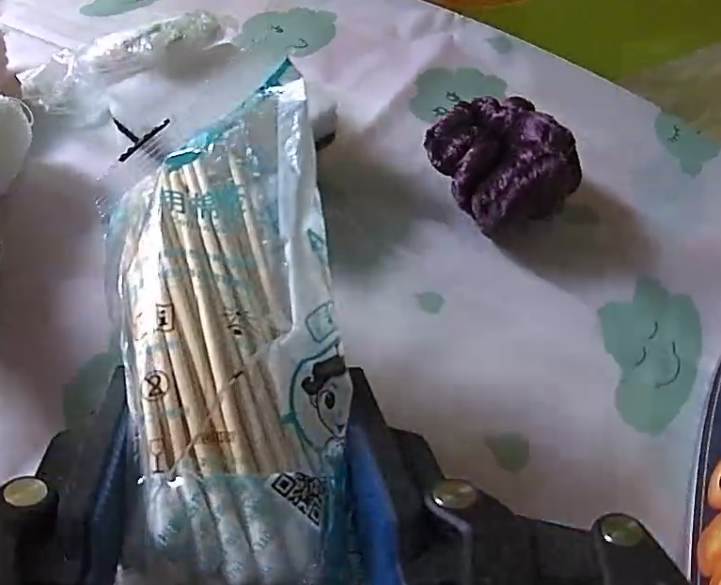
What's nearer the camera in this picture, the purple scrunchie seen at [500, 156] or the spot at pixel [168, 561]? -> the spot at pixel [168, 561]
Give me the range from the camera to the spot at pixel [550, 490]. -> 14.5 cm
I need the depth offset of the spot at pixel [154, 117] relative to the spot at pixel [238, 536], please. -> 8.4 cm
